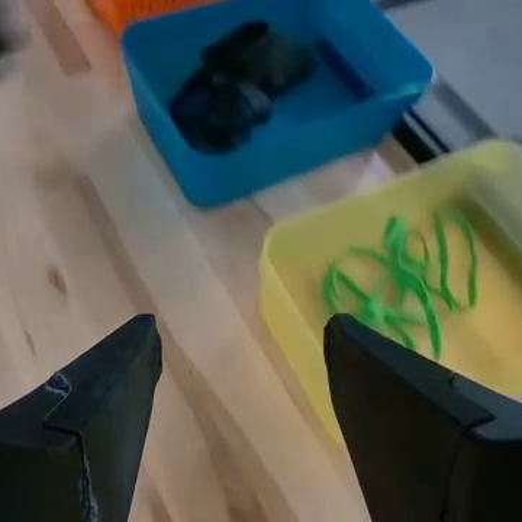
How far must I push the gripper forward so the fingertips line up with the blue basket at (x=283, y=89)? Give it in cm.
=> 30.2 cm
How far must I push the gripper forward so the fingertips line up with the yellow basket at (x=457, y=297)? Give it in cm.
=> 18.1 cm
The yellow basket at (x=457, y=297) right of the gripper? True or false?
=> true
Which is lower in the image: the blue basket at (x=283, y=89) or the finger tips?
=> the finger tips
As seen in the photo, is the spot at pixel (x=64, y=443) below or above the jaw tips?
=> below
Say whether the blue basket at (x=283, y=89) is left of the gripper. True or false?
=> false
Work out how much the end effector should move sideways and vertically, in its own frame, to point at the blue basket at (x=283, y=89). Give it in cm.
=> right: 5.1 cm, then up: 4.9 cm
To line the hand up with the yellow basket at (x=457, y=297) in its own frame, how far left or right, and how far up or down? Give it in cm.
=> right: 15.3 cm, then down: 7.6 cm
